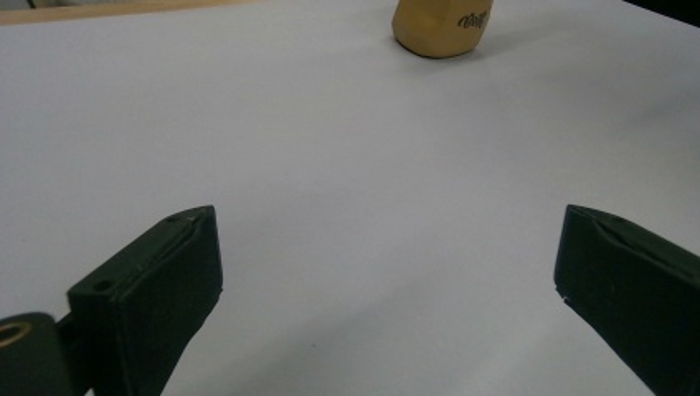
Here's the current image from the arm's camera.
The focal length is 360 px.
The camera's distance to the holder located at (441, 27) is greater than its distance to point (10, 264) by 15 centimeters.
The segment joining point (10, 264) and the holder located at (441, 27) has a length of 31 centimeters.
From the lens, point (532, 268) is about 17 centimeters away.
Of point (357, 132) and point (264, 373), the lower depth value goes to point (264, 373).
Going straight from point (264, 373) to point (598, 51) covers 43 centimeters.
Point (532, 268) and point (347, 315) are 9 centimeters apart.
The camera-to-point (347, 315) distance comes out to 14 centimeters.
